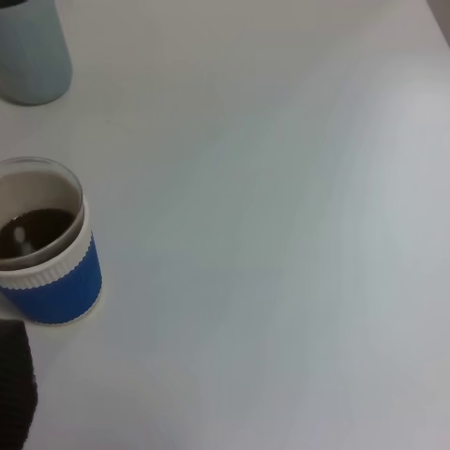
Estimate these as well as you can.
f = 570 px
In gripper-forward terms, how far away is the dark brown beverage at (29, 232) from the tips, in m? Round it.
Roughly 0.21 m ahead of the tips.
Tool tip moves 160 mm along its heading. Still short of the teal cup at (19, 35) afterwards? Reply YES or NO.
YES
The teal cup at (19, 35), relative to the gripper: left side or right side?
Left, I think.
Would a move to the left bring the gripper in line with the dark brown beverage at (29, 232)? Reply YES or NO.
YES
